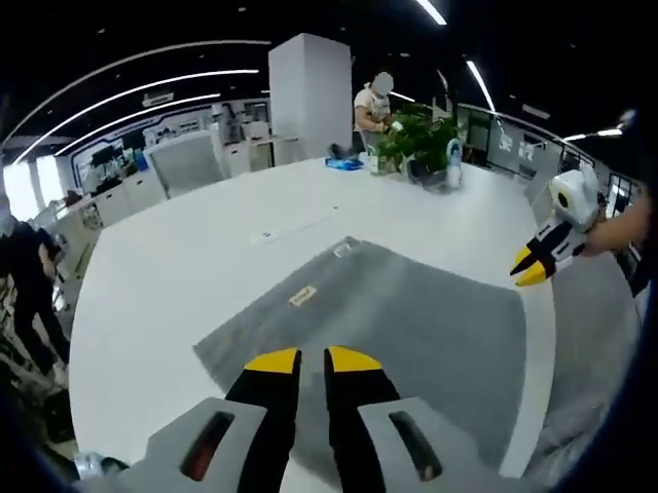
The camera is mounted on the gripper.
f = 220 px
> Which one is closer up, the white counter near (165, 288) or the point at (191, 352)? Tell me briefly.
The point at (191, 352), by the look of it.
> Tell me how far into the scene the point at (349, 194) sits, measured from the camera. (Unit: m) Tell me briefly.
0.65 meters or so.
> What's the camera depth reading for the point at (238, 122) (m)? Tell me briefly.
About 2.87 meters.
> Any idea how far the point at (336, 110) is from the white counter near (165, 288) (m)? Tell me briefly.
approx 3.67 meters
